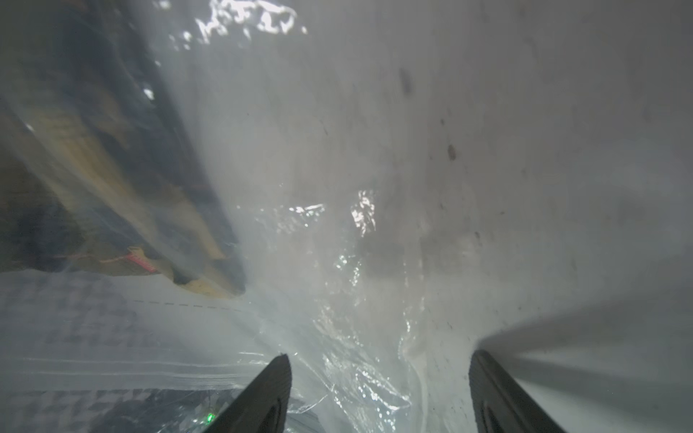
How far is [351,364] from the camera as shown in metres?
0.141

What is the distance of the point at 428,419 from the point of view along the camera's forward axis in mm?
133

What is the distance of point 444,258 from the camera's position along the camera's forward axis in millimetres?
80

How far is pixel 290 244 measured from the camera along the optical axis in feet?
0.381

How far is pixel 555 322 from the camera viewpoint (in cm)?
7.0

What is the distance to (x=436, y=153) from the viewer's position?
0.210 feet

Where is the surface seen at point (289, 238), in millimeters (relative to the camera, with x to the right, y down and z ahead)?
(-31, 7, 114)

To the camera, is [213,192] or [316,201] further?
[213,192]

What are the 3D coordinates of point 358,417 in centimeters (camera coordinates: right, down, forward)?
(0.1, 12.6, 16.8)

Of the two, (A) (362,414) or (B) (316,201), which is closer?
(B) (316,201)

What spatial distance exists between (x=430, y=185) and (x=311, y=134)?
0.041 metres

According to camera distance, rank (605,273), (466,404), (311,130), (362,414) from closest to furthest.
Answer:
(605,273) < (311,130) < (466,404) < (362,414)

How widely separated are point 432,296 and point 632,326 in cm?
5.0

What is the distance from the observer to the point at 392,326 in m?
0.108

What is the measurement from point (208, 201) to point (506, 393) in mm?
146

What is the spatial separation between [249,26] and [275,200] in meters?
0.055

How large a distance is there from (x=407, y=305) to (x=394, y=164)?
0.055m

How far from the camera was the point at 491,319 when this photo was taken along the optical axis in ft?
0.268

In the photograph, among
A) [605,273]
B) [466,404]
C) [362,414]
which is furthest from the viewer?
[362,414]

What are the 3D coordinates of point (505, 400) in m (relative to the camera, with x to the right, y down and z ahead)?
(0.041, 0.045, 0.066)

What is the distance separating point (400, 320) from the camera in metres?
0.103

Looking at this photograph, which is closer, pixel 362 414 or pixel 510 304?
pixel 510 304
